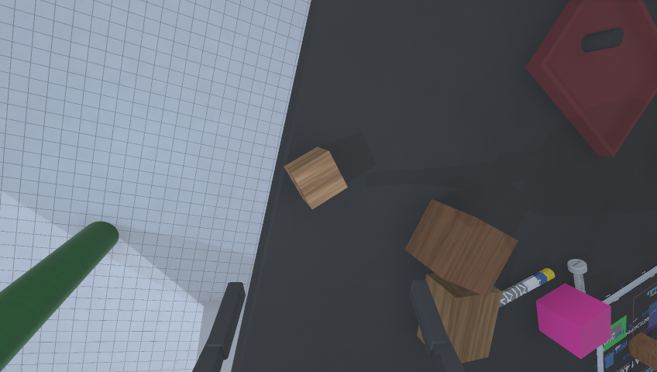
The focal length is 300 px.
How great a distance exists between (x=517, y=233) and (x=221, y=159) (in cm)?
83.1

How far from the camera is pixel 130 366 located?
0.973 metres

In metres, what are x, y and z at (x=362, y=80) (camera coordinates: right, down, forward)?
(0.023, -0.070, 0.195)

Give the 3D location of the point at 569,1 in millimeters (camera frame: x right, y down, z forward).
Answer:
(189, -144, 231)

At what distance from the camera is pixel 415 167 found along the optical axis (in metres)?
0.223

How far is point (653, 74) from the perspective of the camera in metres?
0.276

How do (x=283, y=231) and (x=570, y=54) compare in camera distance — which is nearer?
(x=283, y=231)

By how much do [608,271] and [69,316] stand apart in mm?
1258

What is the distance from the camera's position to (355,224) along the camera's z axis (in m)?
0.218

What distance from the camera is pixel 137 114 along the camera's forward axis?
0.824 meters

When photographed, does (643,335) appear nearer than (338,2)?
No

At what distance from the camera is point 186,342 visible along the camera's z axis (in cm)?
101.4

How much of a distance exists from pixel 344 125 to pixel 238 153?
79.1cm

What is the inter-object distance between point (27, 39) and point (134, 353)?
37.29 inches

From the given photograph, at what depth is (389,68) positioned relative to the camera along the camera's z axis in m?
0.199

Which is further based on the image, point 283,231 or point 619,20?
point 619,20

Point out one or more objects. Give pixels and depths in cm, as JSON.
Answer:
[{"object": "cap", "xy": [603, 39], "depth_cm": 22.8}, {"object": "cube", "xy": [460, 247], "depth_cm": 19.3}, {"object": "block", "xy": [316, 177], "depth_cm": 17.3}, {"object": "tray", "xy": [601, 74], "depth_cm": 25.6}, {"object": "pencil", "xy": [526, 286], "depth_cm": 27.9}, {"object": "bolt", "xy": [578, 271], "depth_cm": 29.3}]

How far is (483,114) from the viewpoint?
0.758 ft
